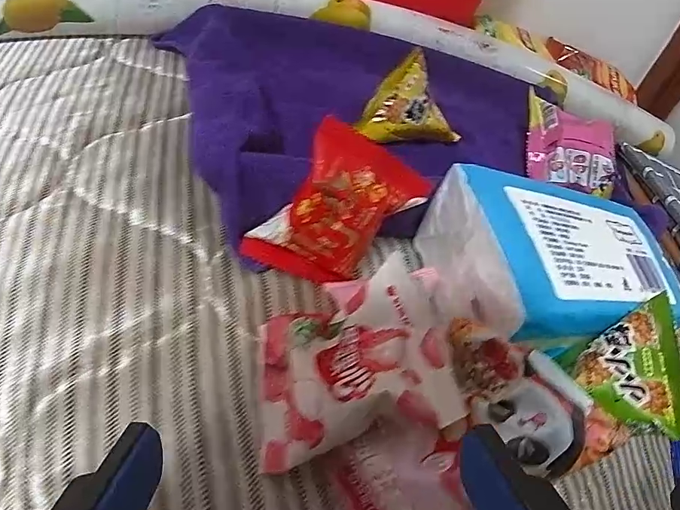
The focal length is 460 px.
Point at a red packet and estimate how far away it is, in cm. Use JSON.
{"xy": [342, 206], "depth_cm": 18.4}
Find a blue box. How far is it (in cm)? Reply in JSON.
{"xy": [553, 244], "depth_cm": 18.5}
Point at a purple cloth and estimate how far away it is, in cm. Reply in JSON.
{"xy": [289, 86], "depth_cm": 30.5}
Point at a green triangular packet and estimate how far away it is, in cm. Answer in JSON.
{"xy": [639, 373], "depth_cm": 15.6}
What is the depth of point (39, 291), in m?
0.17
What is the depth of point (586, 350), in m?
0.18
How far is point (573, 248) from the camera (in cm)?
18.9
